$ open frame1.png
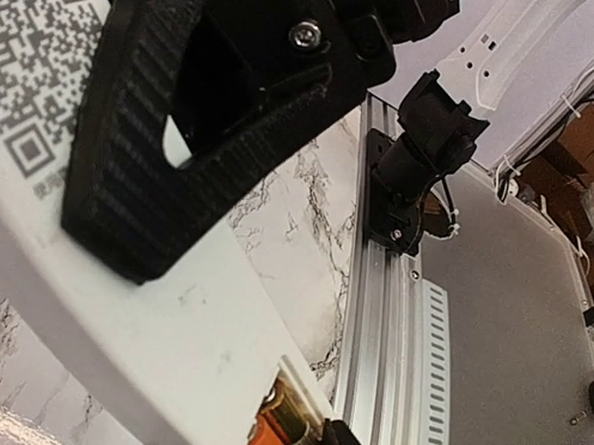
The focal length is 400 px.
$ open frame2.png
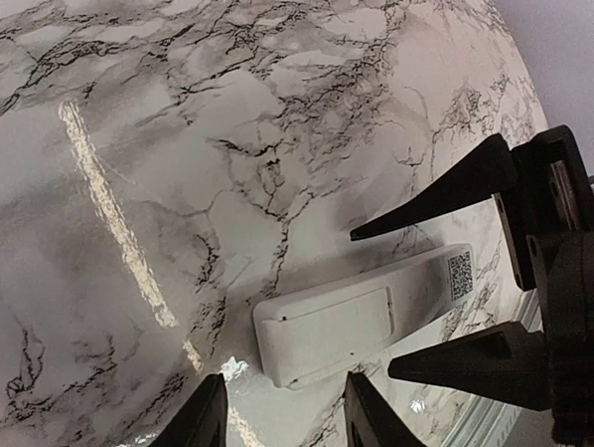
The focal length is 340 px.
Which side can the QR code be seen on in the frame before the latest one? Left.
